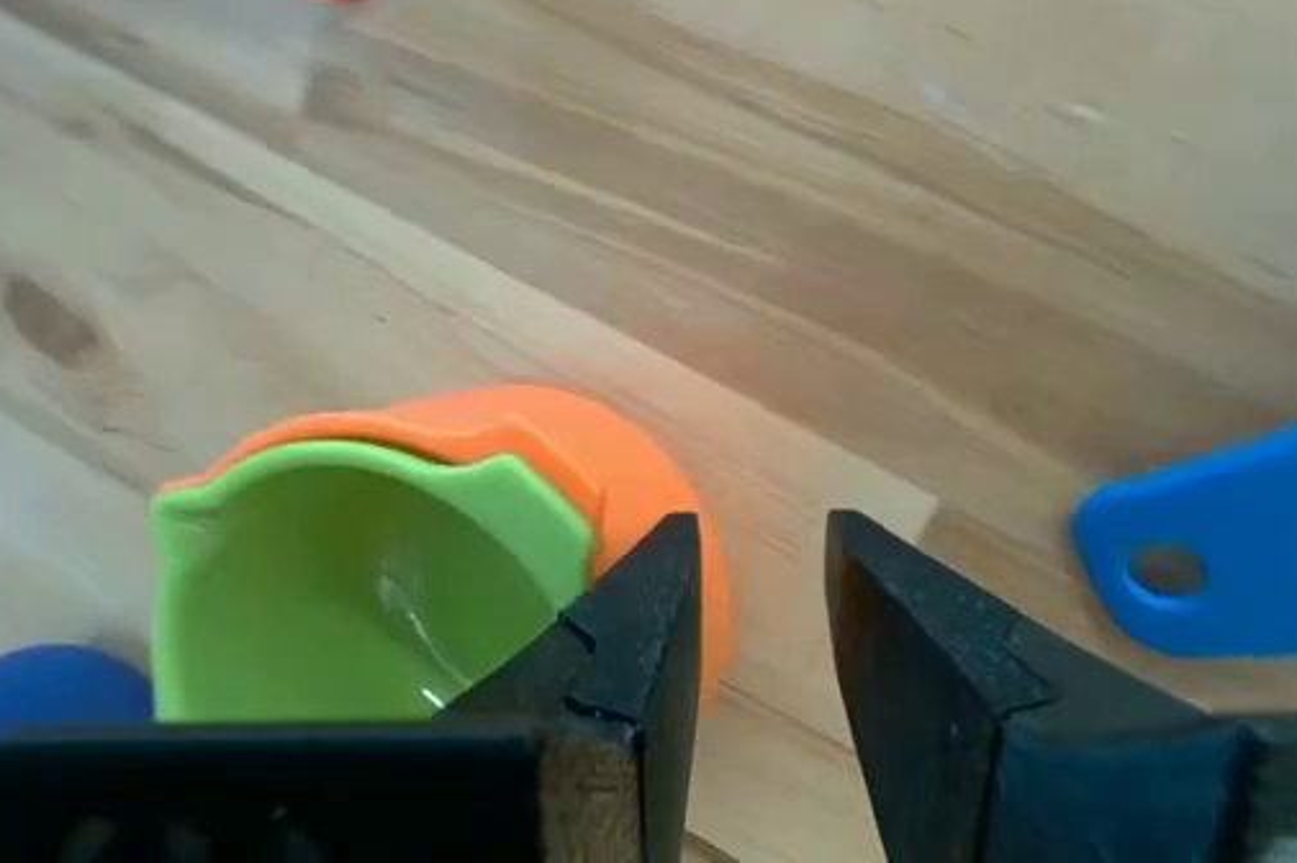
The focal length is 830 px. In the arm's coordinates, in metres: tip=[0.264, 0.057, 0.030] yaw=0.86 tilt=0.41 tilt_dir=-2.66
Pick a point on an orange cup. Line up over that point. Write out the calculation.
Orange cup: at (638, 494)
Going straight down, the gripper lands at: (842, 461)
Offset right in the picture ≈ -0.027 m
Offset up in the picture ≈ -0.001 m
Picture right, in the arm's axes = (cos(yaw), sin(yaw)) = (cos(0.86), sin(0.86)) = (0.652, 0.758)
Picture up, in the arm's axes = (-sin(yaw), cos(yaw)) = (-0.758, 0.652)
Move = offset right × picture right + offset up × picture up = -0.027 × (0.652, 0.758) + (-0.001) × (-0.758, 0.652) = (-0.017, -0.021) m
Target = tip + move = (0.264, 0.057) + (-0.017, -0.021) = (0.247, 0.036) m
Distance to move = √((-0.017)² + (-0.021)²) = 0.027 m
Lined up already (within 0.02 m)? 0.027 ≥ 0.02, so no
